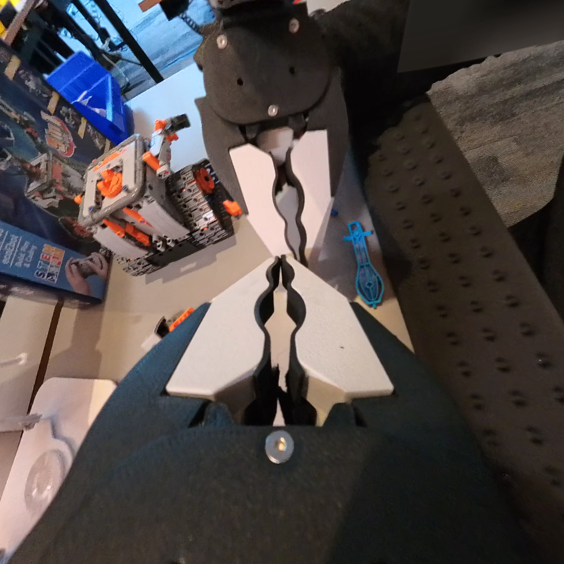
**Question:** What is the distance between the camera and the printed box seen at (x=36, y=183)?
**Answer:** 12.4 inches

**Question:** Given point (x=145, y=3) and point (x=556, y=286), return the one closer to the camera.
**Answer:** point (x=556, y=286)

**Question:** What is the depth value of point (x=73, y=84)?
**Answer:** 20.7 inches

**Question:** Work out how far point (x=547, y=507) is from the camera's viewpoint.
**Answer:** 5.6 inches

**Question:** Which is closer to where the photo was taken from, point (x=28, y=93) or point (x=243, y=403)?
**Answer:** point (x=243, y=403)

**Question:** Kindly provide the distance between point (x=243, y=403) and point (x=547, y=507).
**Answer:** 8.3 inches

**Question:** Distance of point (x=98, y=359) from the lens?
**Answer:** 13.1 inches

